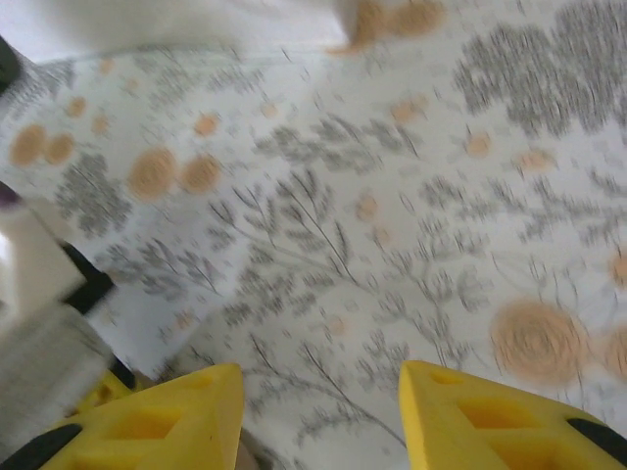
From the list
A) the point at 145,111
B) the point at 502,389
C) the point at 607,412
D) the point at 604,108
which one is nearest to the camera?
the point at 502,389

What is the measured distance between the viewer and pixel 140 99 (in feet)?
0.984

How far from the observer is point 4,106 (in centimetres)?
35.5

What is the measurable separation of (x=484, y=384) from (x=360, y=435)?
134 mm

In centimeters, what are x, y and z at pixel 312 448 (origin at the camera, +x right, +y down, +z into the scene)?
(-0.2, 11.0, 19.4)

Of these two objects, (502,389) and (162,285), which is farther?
(162,285)

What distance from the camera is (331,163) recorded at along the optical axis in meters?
0.233

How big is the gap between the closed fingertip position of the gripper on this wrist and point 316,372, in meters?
0.116

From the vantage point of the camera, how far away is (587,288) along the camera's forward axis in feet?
0.573

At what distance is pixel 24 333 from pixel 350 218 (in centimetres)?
15.7

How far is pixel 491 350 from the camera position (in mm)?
180

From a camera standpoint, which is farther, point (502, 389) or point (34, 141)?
point (34, 141)

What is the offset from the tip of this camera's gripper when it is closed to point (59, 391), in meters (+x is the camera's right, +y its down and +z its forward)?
(-0.075, 0.009, 0.015)

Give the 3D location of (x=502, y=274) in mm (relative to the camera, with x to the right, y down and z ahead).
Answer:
(91, 20, 187)

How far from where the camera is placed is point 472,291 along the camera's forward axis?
19.0cm

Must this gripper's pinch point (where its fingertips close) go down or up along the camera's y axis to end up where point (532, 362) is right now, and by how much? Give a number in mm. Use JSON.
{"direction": "down", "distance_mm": 23}

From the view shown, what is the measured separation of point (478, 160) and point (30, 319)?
205mm

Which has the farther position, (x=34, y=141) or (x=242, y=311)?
(x=34, y=141)

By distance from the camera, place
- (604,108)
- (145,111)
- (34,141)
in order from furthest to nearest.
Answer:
(34,141) → (145,111) → (604,108)

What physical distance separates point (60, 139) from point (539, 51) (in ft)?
1.170

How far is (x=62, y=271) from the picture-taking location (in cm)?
11.4

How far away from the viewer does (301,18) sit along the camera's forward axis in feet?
0.763

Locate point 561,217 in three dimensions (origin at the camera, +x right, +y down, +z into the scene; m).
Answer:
(0.120, -0.008, 0.185)

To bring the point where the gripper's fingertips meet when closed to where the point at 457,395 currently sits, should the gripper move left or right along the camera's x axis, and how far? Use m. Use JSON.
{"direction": "right", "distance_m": 0.025}

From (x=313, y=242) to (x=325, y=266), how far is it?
17mm

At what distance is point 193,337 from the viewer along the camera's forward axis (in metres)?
0.231

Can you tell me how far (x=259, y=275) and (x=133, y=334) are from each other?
95 mm
